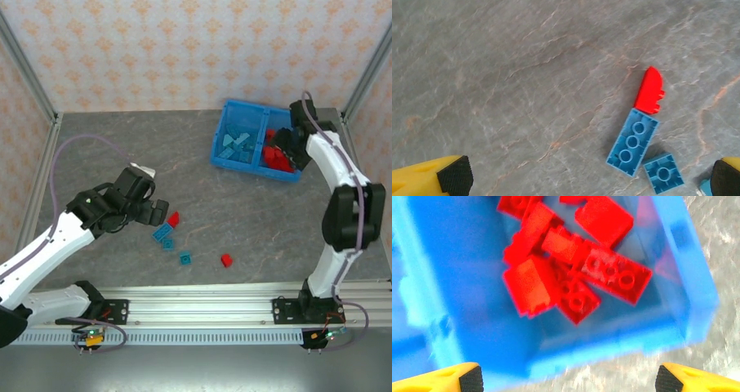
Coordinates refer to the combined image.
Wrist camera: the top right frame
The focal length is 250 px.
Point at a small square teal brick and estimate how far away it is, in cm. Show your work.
Location: (663, 172)
Opposite edges: (649, 179), (676, 167)
Size in the image = √((676 − 649)² + (179 − 167)²) = 30 px
True size ≈ 3.1 cm
Distance = focal length × true size ÷ size in the image = 250 × 3.1 ÷ 30 = 25.8 cm
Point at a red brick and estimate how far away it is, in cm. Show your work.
Location: (650, 90)
Opposite edges: (644, 112), (659, 71)
Size in the image = √((659 − 644)² + (112 − 71)²) = 44 px
True size ≈ 4.6 cm
Distance = focal length × true size ÷ size in the image = 250 × 4.6 ÷ 44 = 26.1 cm
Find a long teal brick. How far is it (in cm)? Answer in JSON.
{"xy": [633, 142], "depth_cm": 26.3}
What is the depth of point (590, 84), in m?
0.29
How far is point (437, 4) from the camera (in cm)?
33.0
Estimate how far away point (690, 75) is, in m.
0.29
